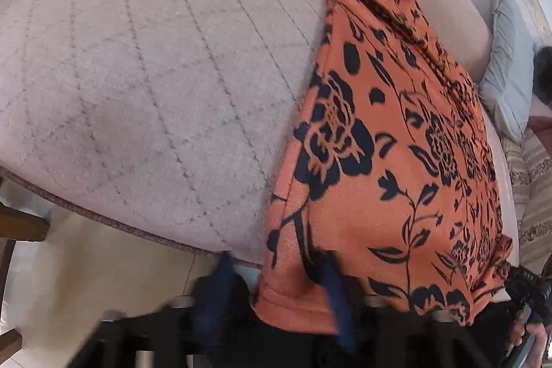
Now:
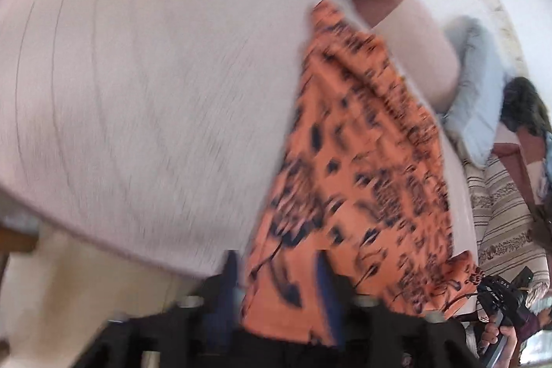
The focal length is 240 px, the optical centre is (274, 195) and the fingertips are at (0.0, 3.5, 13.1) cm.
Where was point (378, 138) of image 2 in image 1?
[423, 81]
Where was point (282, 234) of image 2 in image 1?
[313, 173]
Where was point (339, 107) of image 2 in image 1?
[374, 37]
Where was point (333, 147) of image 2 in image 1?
[372, 73]
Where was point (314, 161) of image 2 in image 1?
[350, 83]
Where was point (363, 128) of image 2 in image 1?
[405, 65]
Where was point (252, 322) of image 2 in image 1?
[267, 307]
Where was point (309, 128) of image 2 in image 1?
[341, 45]
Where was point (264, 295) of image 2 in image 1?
[285, 267]
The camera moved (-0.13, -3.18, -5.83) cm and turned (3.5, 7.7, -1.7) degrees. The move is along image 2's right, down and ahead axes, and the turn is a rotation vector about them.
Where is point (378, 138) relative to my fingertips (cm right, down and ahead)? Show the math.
Match in image 1: (423, 81)
Lens distortion: too large to triangulate
Estimated depth ≈ 28.7 cm
Right of the camera ≈ 13.6 cm
Down from the camera ≈ -7.4 cm
From the fingertips = (right, down, depth) − fingertips = (13.6, -7.4, 28.7) − (0.0, 3.5, 13.1) = (13.6, -10.9, 15.6) cm
Would the fingertips close on that exact spot? no
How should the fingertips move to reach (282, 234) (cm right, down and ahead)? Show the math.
Match in image 1: (313, 173)
Lens distortion: small
Without the rotation = (313, 173) rotated by (-3.5, -7.7, 1.7) degrees = (281, 189)
Shift in y = 189 − 234 = -45 px
Pixels from centre = 189 − 195 = -6 px
Depth = (focal length × move down − pixels from centre × move ahead) / shift = (240 × (-3.18) − (-6) × (-5.83)) / (-45) = (-763.2 − 34.98) / (-45) = -798.18 / (-45) = 17.7 cm
Right of the camera = (x − centre x) × depth / focal length = (282 − 274) × 17.7 / 240 = 0.6 cm
Down from the camera = (y − centre y) × depth / focal length = (234 − 195) × 17.7 / 240 = 2.9 cm
From the fingertips = (right, down, depth) − fingertips = (0.6, 2.9, 17.7) − (0.0, 3.5, 13.1) = (0.6, -0.6, 4.6) cm
Would the fingertips close on that exact spot? no
